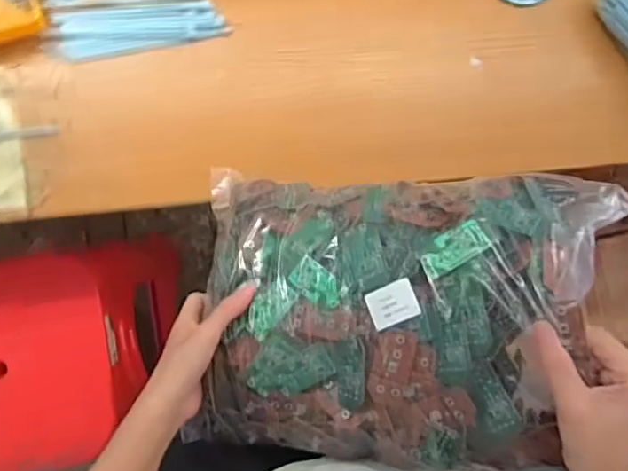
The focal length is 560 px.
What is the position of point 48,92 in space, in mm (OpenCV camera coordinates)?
(-312, -168, 667)

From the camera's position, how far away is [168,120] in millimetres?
791

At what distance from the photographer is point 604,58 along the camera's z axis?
2.682 feet

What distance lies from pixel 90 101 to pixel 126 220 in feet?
2.263

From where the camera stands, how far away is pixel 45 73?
670mm

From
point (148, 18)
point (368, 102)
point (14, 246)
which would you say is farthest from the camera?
point (14, 246)

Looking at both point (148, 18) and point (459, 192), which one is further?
point (148, 18)

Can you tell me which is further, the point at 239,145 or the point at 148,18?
the point at 239,145

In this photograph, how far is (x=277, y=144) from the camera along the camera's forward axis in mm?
812

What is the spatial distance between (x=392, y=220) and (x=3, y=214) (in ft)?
1.505

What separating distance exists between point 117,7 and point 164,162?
0.680ft

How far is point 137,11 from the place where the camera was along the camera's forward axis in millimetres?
708

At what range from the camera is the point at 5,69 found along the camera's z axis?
0.667m

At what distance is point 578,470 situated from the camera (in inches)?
14.80

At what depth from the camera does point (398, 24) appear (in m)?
0.726

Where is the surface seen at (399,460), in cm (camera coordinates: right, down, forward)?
(7.1, 18.5, 46.0)

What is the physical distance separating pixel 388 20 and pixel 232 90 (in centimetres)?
23.2

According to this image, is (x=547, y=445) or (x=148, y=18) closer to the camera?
(x=547, y=445)

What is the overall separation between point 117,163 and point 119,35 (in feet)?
0.577

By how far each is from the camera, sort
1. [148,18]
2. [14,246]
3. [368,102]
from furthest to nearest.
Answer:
[14,246] > [368,102] > [148,18]

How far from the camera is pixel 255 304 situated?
0.495m

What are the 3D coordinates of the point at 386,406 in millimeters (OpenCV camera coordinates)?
(57, 135, 443)

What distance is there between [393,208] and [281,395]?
187mm
